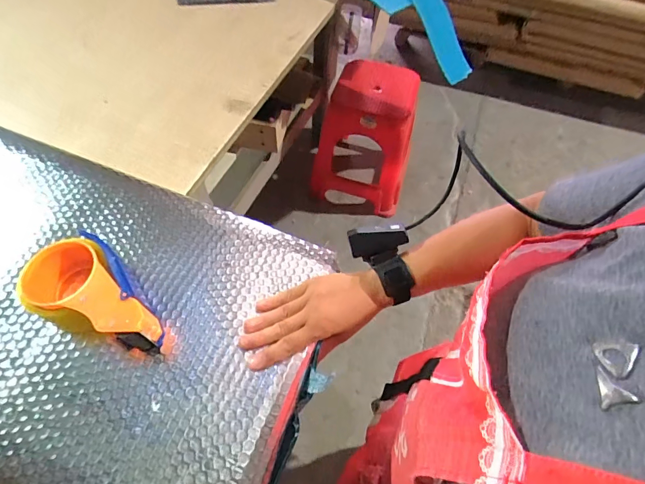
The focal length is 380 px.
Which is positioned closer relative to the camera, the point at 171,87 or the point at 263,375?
the point at 263,375

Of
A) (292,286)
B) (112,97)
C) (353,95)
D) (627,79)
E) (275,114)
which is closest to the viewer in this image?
(292,286)

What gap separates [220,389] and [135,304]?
12.6 cm

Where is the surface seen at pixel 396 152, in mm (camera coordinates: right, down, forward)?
(284, -347, 1456)

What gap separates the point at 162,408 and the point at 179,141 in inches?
19.71

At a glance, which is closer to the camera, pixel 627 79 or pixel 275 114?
pixel 275 114

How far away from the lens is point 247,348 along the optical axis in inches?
16.69

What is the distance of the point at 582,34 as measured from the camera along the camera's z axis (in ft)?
6.068

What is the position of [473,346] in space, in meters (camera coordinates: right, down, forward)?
(0.111, 0.076, 0.278)

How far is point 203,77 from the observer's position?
0.795 m

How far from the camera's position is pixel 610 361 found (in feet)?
0.670

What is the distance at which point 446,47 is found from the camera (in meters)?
1.153

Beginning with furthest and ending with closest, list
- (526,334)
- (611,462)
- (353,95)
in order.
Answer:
(353,95), (526,334), (611,462)

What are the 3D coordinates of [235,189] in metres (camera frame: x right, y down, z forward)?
(-0.315, -0.189, 1.368)

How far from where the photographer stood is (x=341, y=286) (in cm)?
45.0

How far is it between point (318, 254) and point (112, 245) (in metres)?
0.264

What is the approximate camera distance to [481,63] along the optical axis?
2.093m

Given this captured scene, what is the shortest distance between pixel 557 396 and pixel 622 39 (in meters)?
2.261

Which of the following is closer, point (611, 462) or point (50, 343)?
point (611, 462)

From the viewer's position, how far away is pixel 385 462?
469 millimetres

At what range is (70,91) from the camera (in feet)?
2.479

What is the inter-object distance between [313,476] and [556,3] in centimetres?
231.9

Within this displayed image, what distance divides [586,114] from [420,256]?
7.229 ft
